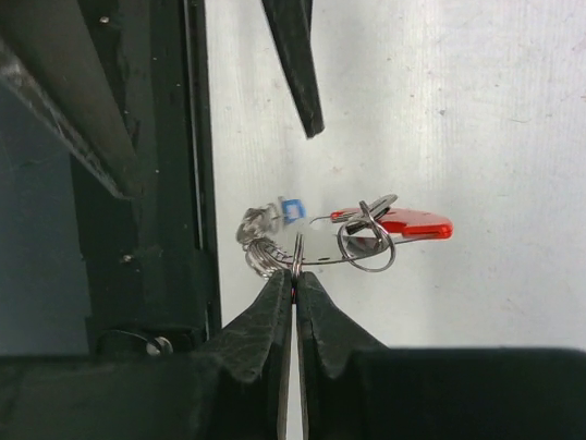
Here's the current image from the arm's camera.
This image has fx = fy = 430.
**Question:** Camera distance of the spot at (559, 279)? Use a full sentence.
**Answer:** The spot at (559, 279) has a depth from the camera of 15.7 in.

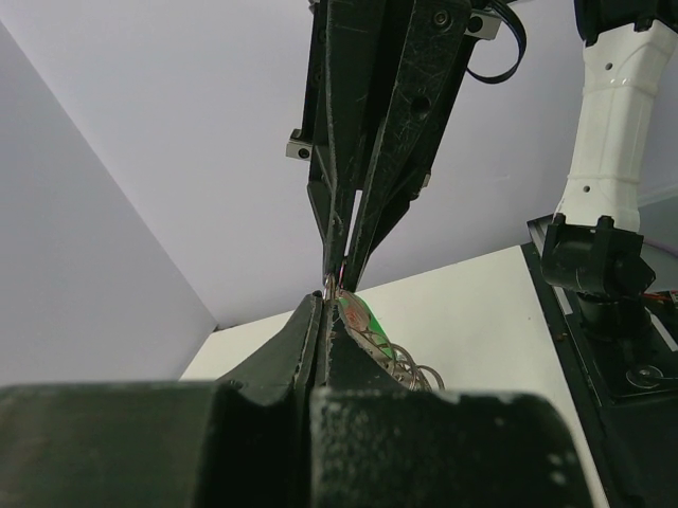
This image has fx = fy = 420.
**Question:** Camera distance of the spot at (416, 16)? Use a full sentence.
**Answer:** The spot at (416, 16) has a depth from the camera of 6.2 in.

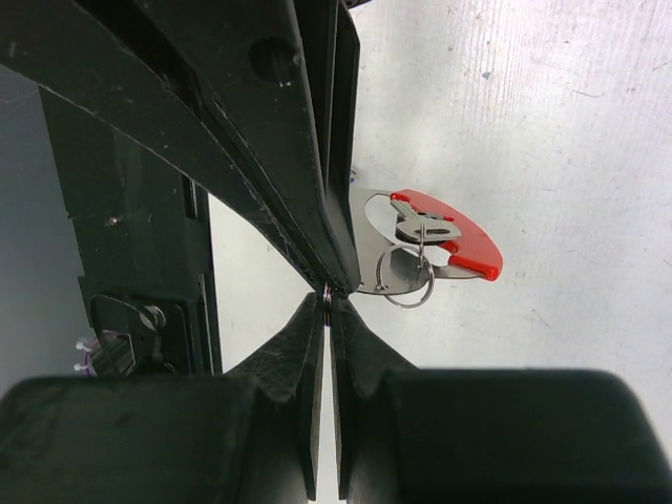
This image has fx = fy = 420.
**Question:** Camera distance of the spot at (476, 294)? Use a full sentence.
**Answer:** The spot at (476, 294) has a depth from the camera of 13.8 in.

